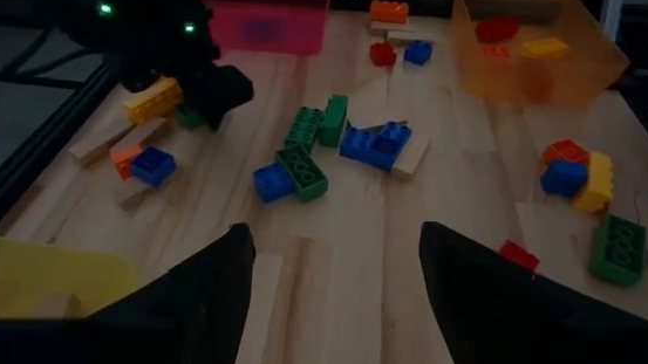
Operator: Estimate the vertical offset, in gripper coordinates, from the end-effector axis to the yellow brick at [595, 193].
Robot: The up/down offset of the yellow brick at [595, 193] from the tool axis, in the gripper frame, is 0.086 meters down.
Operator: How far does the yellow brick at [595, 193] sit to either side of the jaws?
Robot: From here, 0.277 meters right.
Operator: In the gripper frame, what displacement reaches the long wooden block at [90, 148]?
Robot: The fingertips will meet the long wooden block at [90, 148] after a gripper-frame move of 0.263 meters left, 0.058 meters down and 0.325 meters forward.
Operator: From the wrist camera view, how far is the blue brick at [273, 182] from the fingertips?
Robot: Estimated at 0.290 meters.
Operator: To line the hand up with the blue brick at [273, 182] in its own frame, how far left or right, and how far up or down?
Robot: To center the blue brick at [273, 182] on the tool axis, the gripper moves 0.047 meters left and 0.081 meters down.
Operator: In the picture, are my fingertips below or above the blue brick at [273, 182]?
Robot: In the picture, the fingertips are below the blue brick at [273, 182].
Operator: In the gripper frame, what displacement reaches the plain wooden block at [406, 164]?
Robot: Move the gripper 0.097 meters right, 0.072 meters down and 0.306 meters forward.
